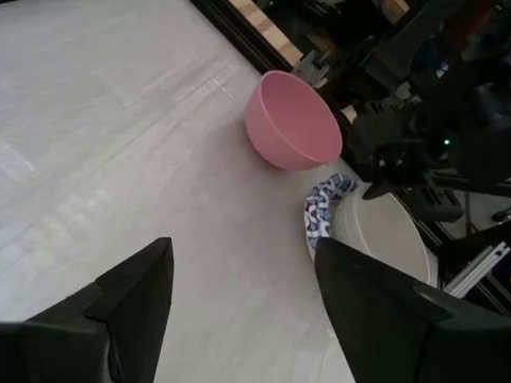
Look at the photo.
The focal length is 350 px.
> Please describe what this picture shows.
The picture shows a pale work surface viewed from above a gripper, with a pink container, a white container and a patterned item near its edge, and dark equipment beyond.
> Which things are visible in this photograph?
A pink bowl, a white bowl-like container, a blue and white patterned item, a pale tabletop, dark gripper fingers and some dark equipment are visible.
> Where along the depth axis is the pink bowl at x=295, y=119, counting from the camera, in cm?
52cm or so.
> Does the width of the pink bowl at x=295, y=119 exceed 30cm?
Nope.
